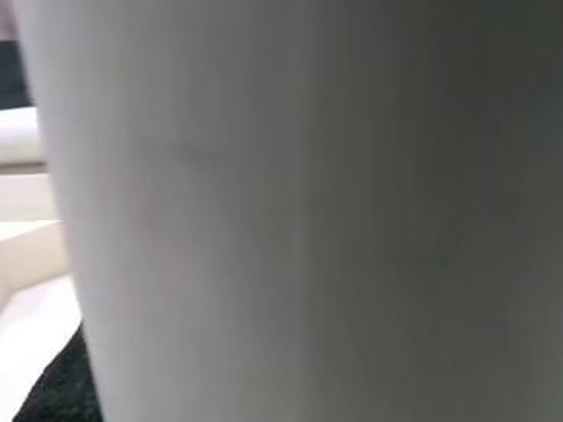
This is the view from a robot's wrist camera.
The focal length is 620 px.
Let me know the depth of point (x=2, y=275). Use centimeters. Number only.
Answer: 28.2
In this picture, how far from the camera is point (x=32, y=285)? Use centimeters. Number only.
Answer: 29.5
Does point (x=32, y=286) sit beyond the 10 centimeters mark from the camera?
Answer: Yes.
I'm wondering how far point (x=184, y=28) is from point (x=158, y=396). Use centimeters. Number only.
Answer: 3.8
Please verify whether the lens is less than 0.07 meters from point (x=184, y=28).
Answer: Yes.
